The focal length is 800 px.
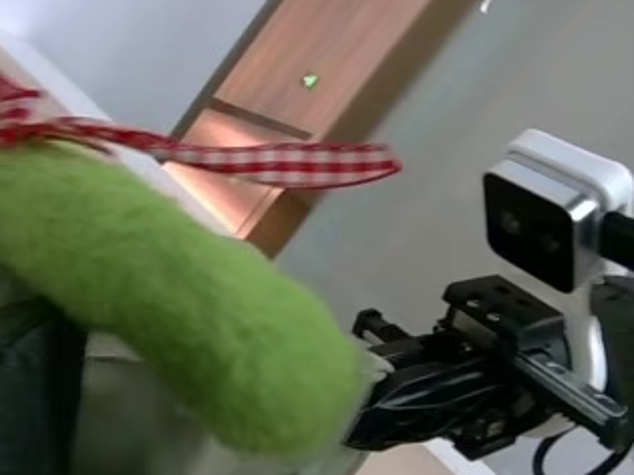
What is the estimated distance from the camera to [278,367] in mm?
80

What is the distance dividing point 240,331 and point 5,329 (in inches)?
0.90

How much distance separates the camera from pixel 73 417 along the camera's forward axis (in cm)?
8.3

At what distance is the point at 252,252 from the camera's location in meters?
0.090

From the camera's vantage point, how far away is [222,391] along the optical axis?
0.079 meters

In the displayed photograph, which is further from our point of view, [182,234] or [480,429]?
[480,429]

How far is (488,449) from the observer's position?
11.94 inches

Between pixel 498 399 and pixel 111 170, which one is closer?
pixel 111 170

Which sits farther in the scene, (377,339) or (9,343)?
(377,339)

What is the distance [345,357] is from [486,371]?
21.2cm

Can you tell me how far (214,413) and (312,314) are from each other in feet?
0.050

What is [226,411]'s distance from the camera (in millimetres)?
79

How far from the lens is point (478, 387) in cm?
28.5

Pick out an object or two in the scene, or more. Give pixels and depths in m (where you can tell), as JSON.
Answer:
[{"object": "plush", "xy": [164, 290], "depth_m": 0.081}, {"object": "red checked ribbon", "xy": [216, 157]}]

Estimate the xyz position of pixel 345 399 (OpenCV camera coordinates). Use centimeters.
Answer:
(0.3, 1.7, 8.5)

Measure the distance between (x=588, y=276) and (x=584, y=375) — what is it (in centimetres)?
3.6

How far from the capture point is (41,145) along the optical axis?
98mm

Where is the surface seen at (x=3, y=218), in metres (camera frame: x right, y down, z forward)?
(-0.036, -0.002, 0.090)
